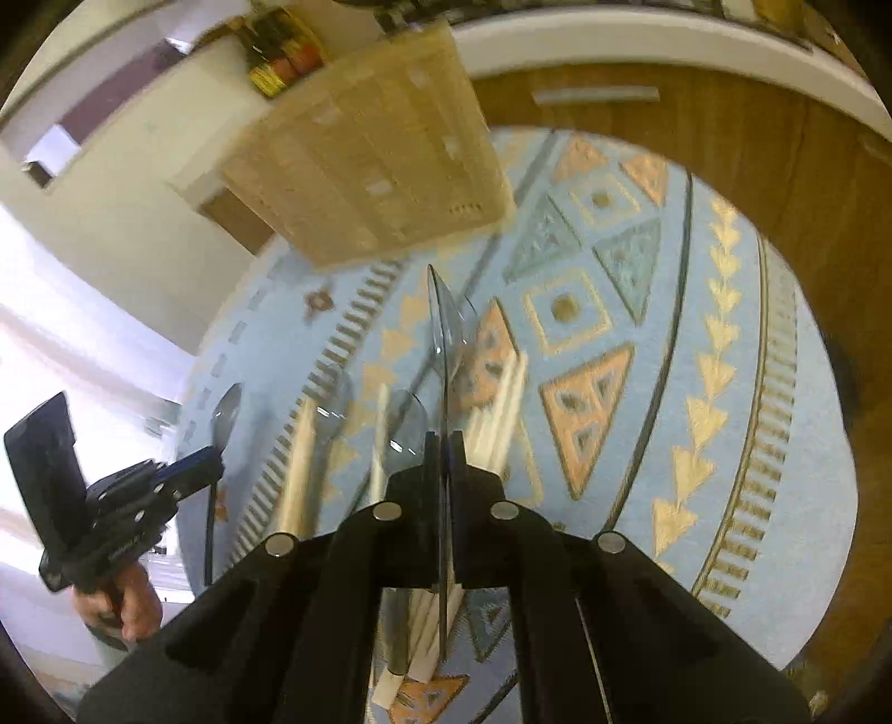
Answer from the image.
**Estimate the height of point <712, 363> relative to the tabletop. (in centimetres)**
roughly 0.0 centimetres

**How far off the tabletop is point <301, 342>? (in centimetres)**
roughly 0.0 centimetres

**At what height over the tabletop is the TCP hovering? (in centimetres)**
roughly 5.3 centimetres

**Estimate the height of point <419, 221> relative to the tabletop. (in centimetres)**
roughly 2.8 centimetres

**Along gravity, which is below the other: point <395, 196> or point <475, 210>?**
point <475, 210>

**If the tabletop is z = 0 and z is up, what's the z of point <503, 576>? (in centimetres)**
roughly 9.8 centimetres

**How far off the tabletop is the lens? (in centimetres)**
roughly 17.6 centimetres

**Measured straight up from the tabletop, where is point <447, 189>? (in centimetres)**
roughly 4.7 centimetres

